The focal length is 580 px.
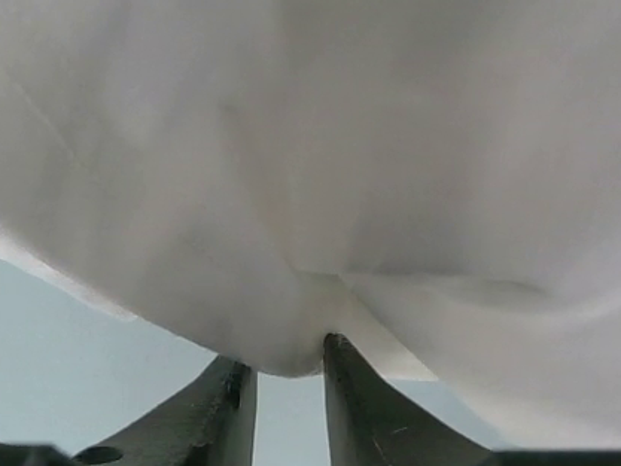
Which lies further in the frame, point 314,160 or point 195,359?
point 195,359

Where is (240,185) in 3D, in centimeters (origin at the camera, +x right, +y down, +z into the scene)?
(-1.5, -1.0, 12.5)

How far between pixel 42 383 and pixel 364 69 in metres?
0.167

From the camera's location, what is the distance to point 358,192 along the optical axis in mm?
124

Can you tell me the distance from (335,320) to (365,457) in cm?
7.6

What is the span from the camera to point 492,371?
5.84 inches

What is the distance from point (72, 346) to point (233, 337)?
0.082m

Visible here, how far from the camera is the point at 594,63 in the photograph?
11.0 centimetres

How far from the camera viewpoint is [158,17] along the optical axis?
107 mm

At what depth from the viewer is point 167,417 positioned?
0.087 m

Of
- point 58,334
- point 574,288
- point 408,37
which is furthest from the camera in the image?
point 58,334

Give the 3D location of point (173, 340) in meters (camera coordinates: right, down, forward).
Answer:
(-0.043, 0.034, 0.180)

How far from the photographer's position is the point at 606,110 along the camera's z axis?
11.4cm

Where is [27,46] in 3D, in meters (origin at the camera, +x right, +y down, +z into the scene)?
(-0.055, -0.036, 0.114)

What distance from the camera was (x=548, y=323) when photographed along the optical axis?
0.143m

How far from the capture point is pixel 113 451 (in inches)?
2.80

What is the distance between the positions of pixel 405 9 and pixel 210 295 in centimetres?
7.4

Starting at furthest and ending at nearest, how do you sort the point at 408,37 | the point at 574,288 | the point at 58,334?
1. the point at 58,334
2. the point at 574,288
3. the point at 408,37

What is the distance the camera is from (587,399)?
152mm

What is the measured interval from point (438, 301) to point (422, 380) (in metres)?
0.041

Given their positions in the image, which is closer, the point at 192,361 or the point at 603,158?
the point at 603,158

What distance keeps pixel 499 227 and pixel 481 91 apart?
0.031m

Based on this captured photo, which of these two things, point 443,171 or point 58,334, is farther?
point 58,334
